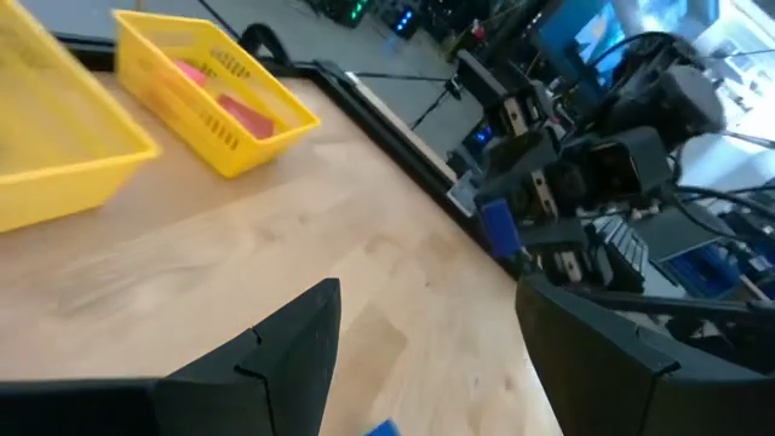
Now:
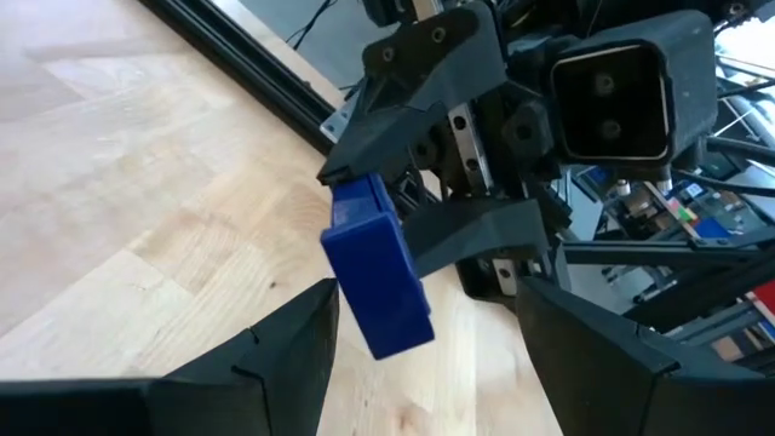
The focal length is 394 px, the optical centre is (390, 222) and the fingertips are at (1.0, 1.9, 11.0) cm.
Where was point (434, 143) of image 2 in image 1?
[526, 193]
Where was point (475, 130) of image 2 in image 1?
[547, 185]
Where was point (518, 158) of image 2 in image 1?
[570, 198]
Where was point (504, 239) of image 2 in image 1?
[563, 237]
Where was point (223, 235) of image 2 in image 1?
[398, 250]
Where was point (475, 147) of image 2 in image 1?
[547, 194]
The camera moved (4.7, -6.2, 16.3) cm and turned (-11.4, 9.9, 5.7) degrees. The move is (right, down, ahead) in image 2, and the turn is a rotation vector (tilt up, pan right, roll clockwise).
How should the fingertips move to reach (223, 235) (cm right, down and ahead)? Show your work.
In image 1: (398, 250)
Lens distortion: small
With the camera's turn undone = (398, 250) rotated by (11.4, -9.9, -5.7) degrees = (328, 174)
Shift in x = 328 - 223 = 105 px
Pixels from centre = 328 - 390 = -62 px
Depth = (focal length * move right - pixels from centre * move ahead) / shift = (394 * 4.7 - (-62) * 16.3) / 105 = (1851.8 - (-1010.6)) / 105 = 2862.4 / 105 = 27.3 cm
Right of the camera = (x - centre x) * depth / focal length = (223 - 390) * 27.3 / 394 = -11.6 cm
Down from the camera = (y - centre y) * depth / focal length = (235 - 222) * 27.3 / 394 = 0.9 cm
Offset = (right, down, depth) - fingertips = (-11.6, 0.9, 27.3) - (1.0, 1.9, 11.0) = (-12.6, -1.0, 16.3) cm
Between the fingers? no
